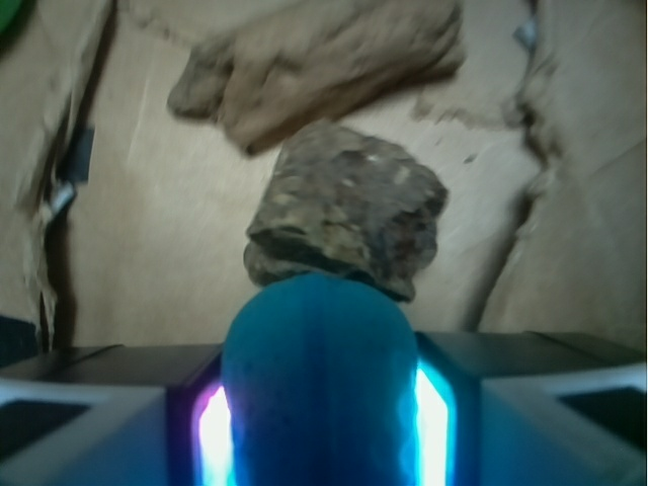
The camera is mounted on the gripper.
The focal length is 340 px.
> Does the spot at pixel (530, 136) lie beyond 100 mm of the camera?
no
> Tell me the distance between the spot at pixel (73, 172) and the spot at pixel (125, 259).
25 mm
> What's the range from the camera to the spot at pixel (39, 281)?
76 mm
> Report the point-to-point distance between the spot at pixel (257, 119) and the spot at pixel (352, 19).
29 mm
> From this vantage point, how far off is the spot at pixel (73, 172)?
78 mm
